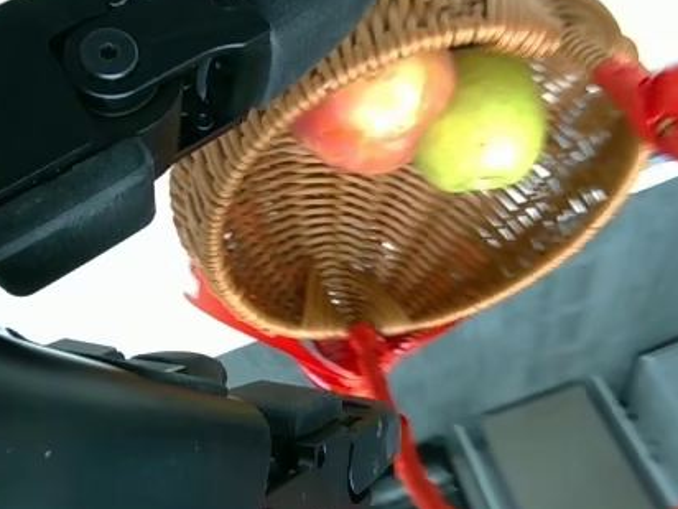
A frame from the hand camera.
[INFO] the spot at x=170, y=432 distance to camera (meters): 0.07
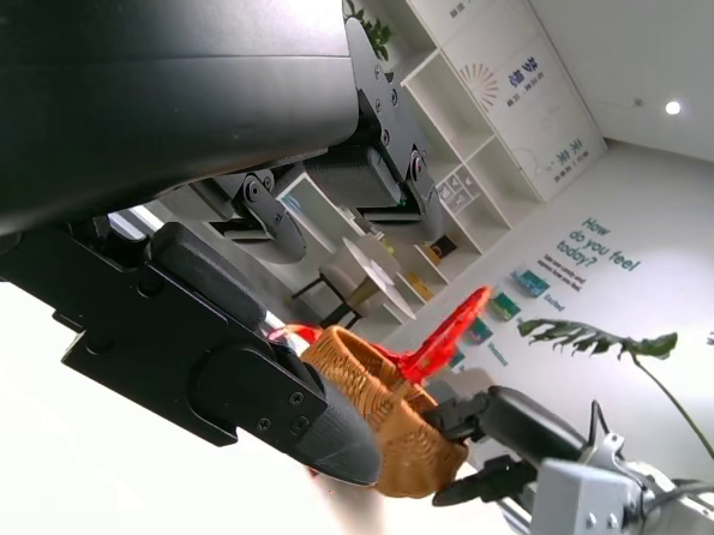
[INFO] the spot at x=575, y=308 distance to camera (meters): 3.31
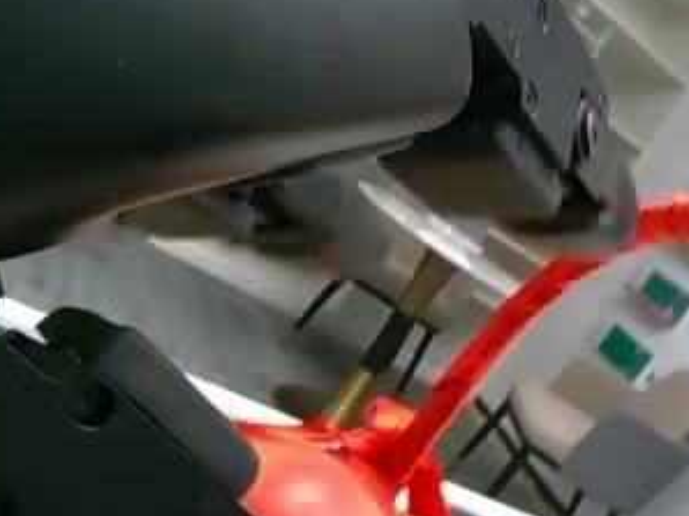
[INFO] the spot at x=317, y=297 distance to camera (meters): 3.78
